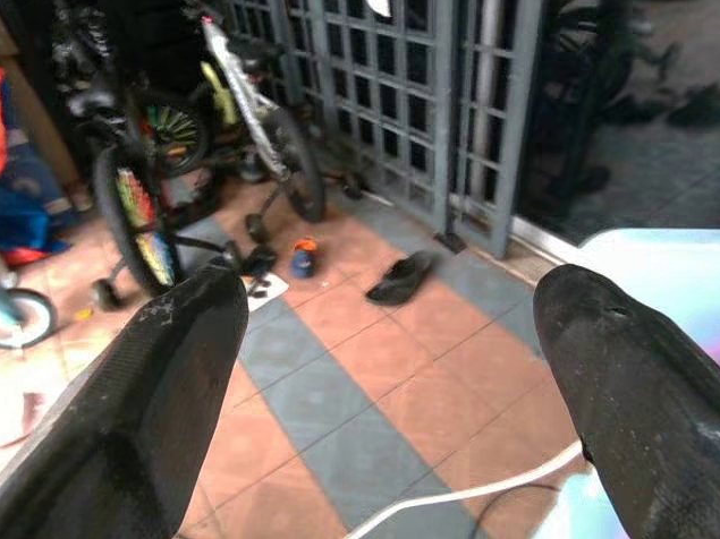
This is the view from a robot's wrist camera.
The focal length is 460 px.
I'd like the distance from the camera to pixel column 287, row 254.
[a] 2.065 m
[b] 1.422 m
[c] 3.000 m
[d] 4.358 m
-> b
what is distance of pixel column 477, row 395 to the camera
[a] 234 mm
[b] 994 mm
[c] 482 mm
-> b
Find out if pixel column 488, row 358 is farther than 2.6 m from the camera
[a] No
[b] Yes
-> a
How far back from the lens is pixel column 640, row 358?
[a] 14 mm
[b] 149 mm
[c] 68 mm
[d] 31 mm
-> c
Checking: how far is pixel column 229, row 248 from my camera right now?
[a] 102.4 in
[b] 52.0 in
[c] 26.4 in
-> b
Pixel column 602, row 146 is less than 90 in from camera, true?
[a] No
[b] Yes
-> b
